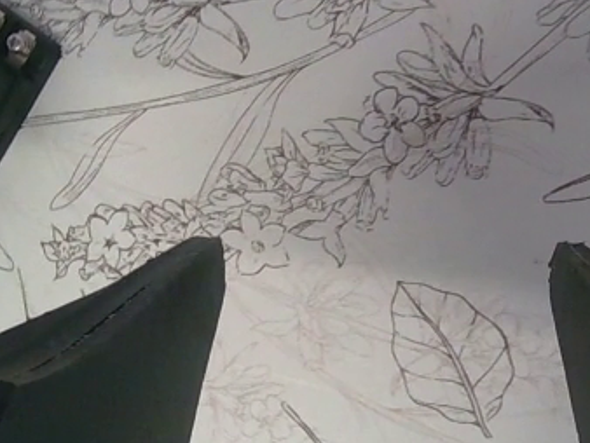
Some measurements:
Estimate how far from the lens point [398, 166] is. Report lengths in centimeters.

Looking through the camera, point [398, 166] is about 20.2 centimeters away.

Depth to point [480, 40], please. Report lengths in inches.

The camera sees point [480, 40] at a depth of 7.6 inches.

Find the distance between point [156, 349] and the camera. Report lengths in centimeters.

From where the picture was taken, point [156, 349] is about 11.4 centimeters away.

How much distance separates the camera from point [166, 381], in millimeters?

Point [166, 381] appears at a camera distance of 119 millimeters.

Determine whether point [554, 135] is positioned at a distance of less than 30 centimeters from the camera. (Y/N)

Y

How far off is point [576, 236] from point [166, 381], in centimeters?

The vector from point [166, 381] to point [576, 236] has a length of 12.2 centimeters.

